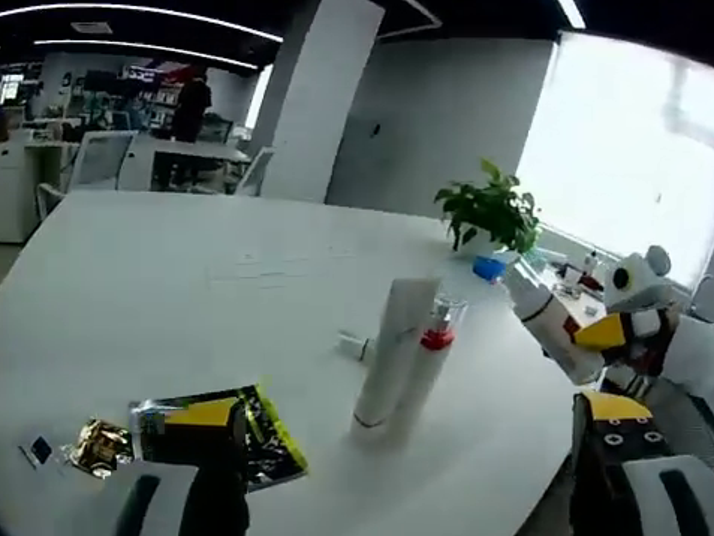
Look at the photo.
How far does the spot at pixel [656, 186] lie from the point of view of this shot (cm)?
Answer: 147.8 cm or so.
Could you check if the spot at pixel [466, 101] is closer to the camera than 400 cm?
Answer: yes
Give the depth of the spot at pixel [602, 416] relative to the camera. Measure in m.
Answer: 0.067 m or so.
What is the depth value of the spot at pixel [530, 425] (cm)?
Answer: 35.0 cm, roughly.
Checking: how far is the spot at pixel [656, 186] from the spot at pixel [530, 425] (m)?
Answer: That's roughly 2.371 m.
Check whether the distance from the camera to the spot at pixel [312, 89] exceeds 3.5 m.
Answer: no
